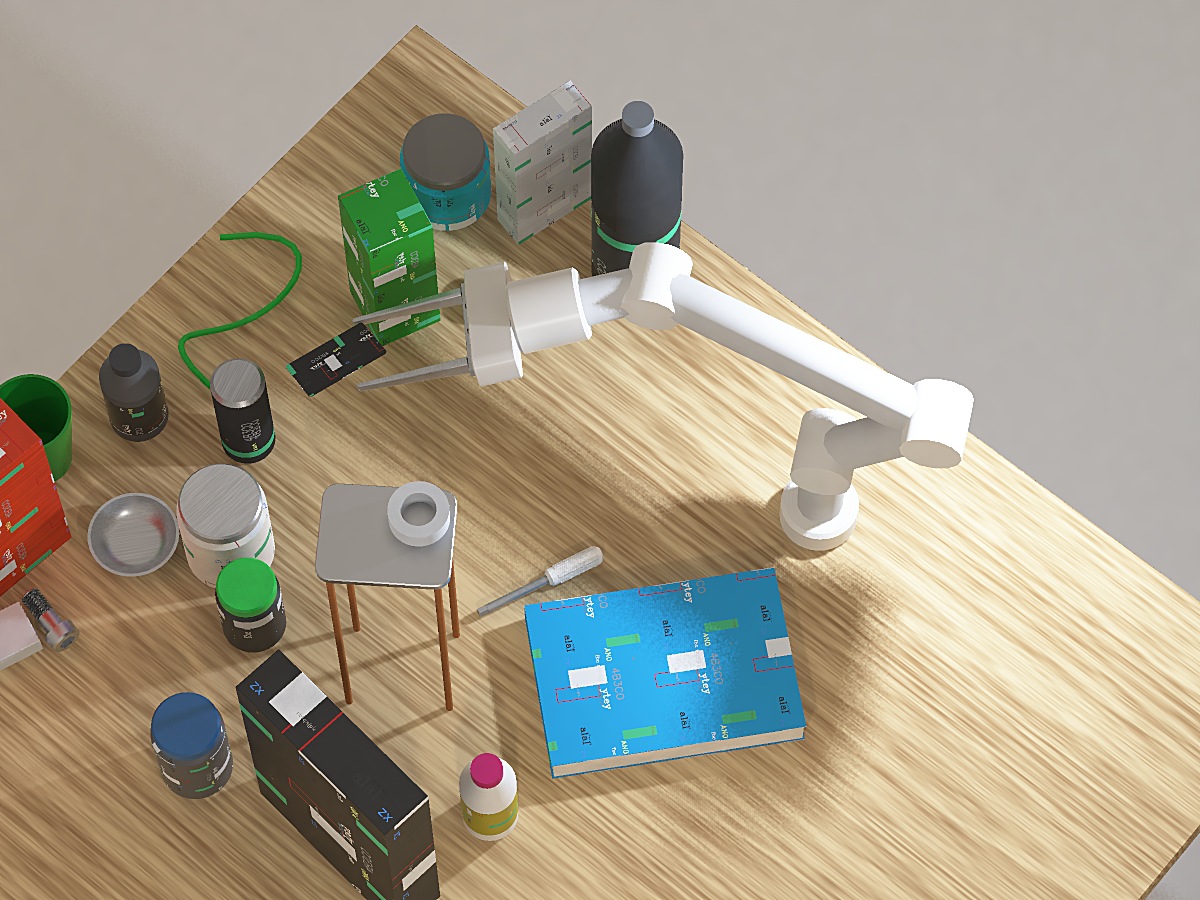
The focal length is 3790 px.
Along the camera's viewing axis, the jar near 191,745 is 11 ft out.
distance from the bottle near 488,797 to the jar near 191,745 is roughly 1 ft
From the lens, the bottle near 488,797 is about 11 ft away.
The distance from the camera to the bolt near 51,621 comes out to 12 ft.
